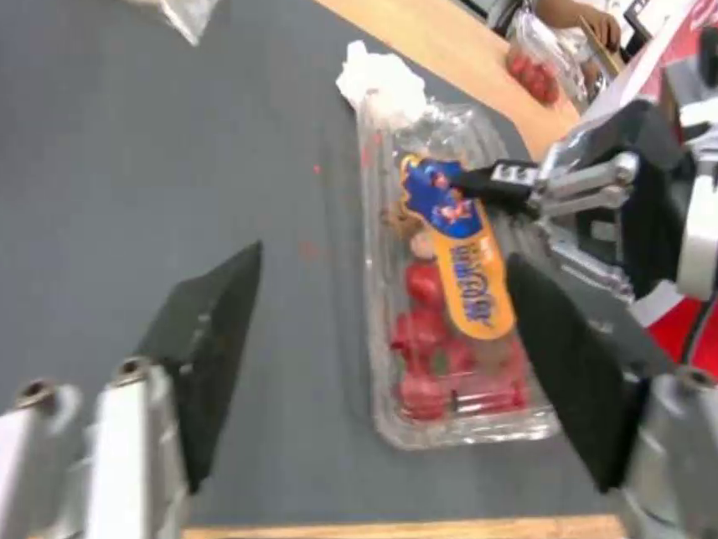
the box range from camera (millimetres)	232
